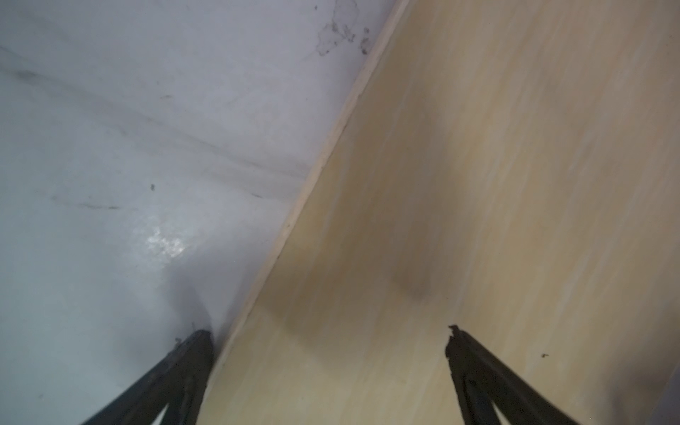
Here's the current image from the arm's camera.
How far is the board at (487, 210) laterally from where the fingertips are, in cm?
right: 7.2
Along the direction of approach, how far does the board at (487, 210) lie ahead of the tips, in cm? Just the number.
3.9
wrist camera: gripper needs up or down to point at the board at (487, 210)?
up
